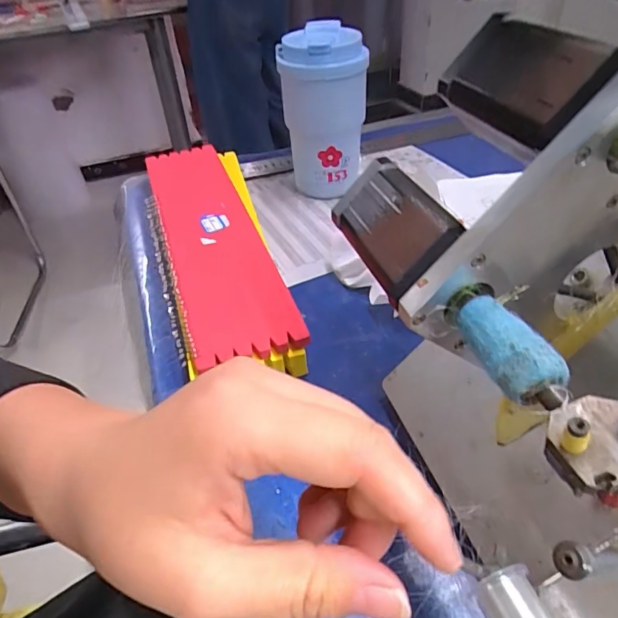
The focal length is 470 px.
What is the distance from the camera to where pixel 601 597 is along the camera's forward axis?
0.550 ft

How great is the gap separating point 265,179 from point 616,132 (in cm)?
43.8

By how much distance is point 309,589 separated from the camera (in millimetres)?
131

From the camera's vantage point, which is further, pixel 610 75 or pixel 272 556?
pixel 610 75

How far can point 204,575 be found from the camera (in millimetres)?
130

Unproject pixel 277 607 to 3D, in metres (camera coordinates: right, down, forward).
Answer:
(-0.009, 0.083, 0.131)

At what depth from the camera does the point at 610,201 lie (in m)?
0.18

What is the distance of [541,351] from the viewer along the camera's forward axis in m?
0.16

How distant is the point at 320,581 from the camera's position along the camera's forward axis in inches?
5.21

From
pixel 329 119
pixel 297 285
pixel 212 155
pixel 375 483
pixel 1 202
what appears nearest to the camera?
pixel 375 483

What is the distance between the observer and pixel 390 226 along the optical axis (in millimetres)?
210

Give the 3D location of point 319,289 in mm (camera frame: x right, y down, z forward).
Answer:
(9, -18, 421)

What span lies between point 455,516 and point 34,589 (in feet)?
1.61

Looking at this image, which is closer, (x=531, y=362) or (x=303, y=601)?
(x=303, y=601)

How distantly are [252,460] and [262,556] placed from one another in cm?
3.0

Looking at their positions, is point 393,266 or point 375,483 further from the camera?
point 393,266

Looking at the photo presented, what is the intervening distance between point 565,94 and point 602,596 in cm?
17.8

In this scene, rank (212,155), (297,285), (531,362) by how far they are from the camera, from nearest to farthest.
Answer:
(531,362) → (297,285) → (212,155)

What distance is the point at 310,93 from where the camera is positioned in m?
0.43

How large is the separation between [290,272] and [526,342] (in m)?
0.29

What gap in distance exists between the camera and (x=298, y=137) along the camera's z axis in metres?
0.48

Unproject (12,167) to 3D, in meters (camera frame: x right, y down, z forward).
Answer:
(-1.005, -0.481, 1.604)

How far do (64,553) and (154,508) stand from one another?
1.659ft
